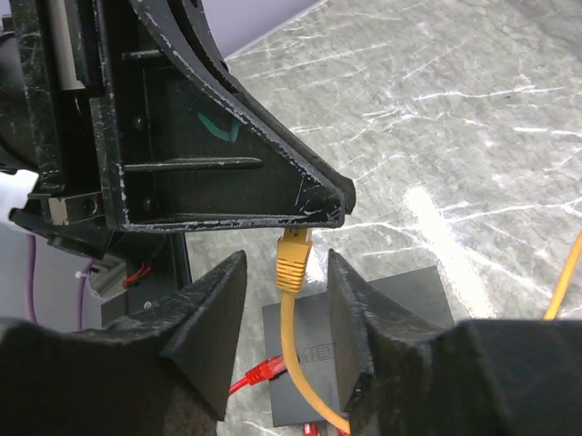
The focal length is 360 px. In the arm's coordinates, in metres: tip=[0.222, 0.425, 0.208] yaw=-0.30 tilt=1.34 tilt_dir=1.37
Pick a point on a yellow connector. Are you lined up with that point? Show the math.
Yellow connector: pixel (294, 247)
Where the gripper would land, going straight down: (284, 260)
Offset right in the image ≈ 0.006 m
Offset up in the image ≈ 0.004 m
Image right, in the arm's axes = (cos(yaw), sin(yaw)) = (cos(-0.30), sin(-0.30)) = (0.955, -0.296)
Image up, in the arm's axes = (-sin(yaw), cos(yaw)) = (0.296, 0.955)
Move = offset right × image right + offset up × image up = 0.006 × (0.955, -0.296) + 0.004 × (0.296, 0.955) = (0.007, 0.002) m
Target = tip + move = (0.222, 0.425) + (0.007, 0.002) = (0.229, 0.427) m
Length of the move = √(0.007² + 0.002²) = 0.007 m
Lined up (within 0.02 m)? 0.007 < 0.02, so yes
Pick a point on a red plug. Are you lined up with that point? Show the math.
Red plug: pixel (267, 370)
Where the gripper would land, going straight down: (284, 260)
Offset right in the image ≈ -0.085 m
Offset up in the image ≈ -0.036 m
Image right, in the arm's axes = (cos(yaw), sin(yaw)) = (cos(-0.30), sin(-0.30)) = (0.955, -0.296)
Image up, in the arm's axes = (-sin(yaw), cos(yaw)) = (0.296, 0.955)
Move = offset right × image right + offset up × image up = -0.085 × (0.955, -0.296) + (-0.036) × (0.296, 0.955) = (-0.092, -0.009) m
Target = tip + move = (0.222, 0.425) + (-0.092, -0.009) = (0.130, 0.416) m
Length of the move = √((-0.092)² + (-0.009)²) = 0.092 m
Lined up (within 0.02 m)? 0.092 ≥ 0.02, so no
